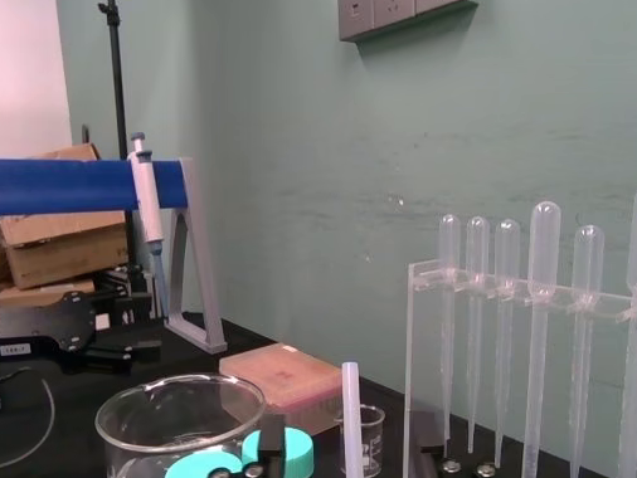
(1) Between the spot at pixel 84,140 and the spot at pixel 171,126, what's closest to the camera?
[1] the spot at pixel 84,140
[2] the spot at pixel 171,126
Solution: 2
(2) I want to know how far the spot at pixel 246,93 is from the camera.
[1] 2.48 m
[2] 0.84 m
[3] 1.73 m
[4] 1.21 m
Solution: 4
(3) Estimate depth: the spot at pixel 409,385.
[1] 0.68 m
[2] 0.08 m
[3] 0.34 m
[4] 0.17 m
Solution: 3
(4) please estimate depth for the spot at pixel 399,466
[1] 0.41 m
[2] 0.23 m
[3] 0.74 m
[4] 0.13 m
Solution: 1
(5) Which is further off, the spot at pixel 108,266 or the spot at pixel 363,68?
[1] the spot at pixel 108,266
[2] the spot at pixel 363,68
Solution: 1
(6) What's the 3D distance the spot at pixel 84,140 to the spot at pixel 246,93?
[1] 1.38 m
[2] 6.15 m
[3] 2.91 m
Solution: 1
